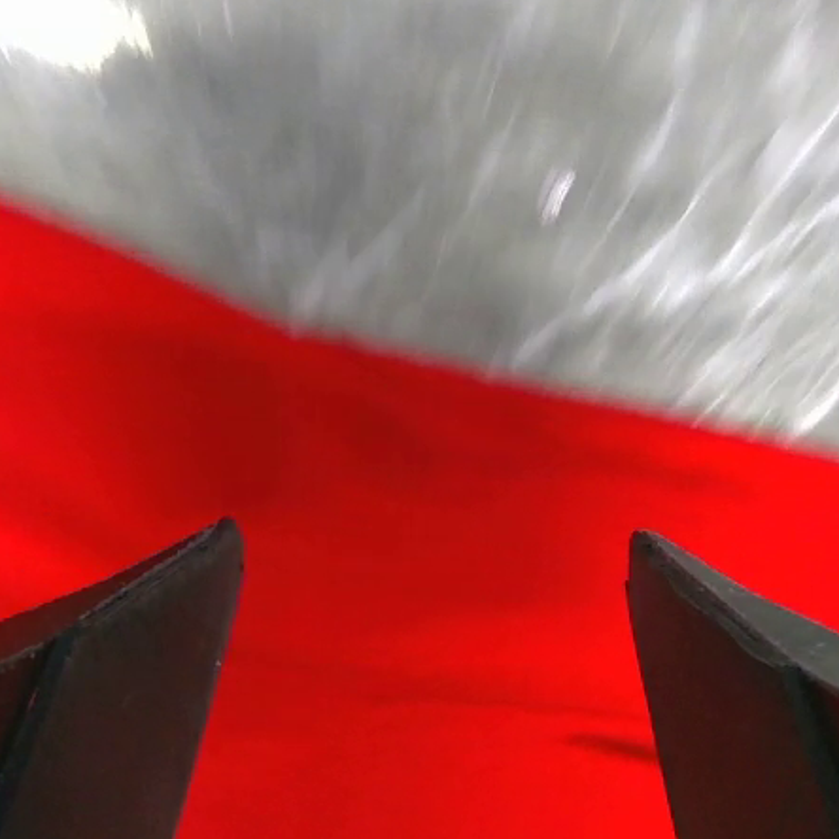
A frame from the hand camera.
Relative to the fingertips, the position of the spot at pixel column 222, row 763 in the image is lower.
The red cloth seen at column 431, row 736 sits 11.2 cm from the gripper's fingertips.
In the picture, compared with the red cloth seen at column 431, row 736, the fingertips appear higher.
